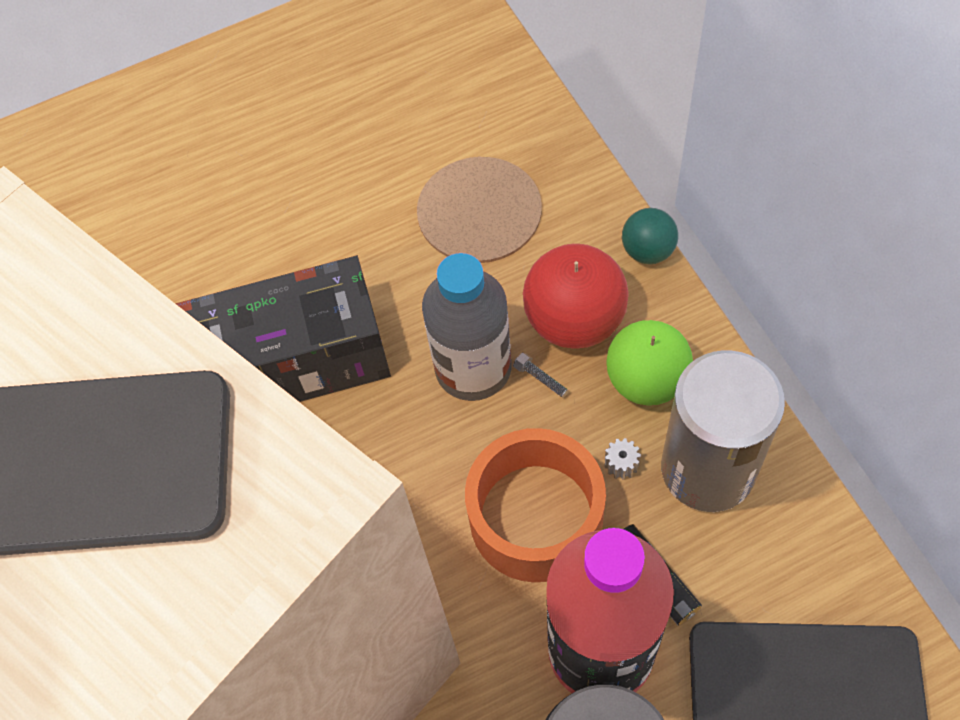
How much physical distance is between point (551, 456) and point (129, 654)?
404 mm

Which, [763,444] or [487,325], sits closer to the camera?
[763,444]

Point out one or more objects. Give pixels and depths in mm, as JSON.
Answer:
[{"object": "can", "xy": [720, 429], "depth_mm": 705}, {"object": "bolt", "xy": [539, 374], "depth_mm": 854}]

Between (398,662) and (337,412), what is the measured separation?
26.0 centimetres

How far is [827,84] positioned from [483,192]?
458mm

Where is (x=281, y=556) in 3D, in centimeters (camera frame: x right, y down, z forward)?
(-7.9, 7.9, 46.9)

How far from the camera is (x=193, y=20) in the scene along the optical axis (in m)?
1.943

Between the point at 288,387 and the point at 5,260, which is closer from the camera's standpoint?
the point at 5,260

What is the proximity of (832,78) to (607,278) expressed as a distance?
49.8 centimetres

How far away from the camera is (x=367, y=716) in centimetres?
65.6

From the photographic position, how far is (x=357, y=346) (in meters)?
0.817

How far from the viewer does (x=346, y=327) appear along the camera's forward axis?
812 millimetres

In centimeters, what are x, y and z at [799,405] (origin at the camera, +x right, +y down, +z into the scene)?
(42.7, 6.1, 156.3)

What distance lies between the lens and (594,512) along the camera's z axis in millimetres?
763

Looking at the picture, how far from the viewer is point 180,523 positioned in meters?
0.469

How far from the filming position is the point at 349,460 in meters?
0.486

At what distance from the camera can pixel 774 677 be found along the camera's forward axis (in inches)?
29.43

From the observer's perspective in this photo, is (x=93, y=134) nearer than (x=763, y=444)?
No
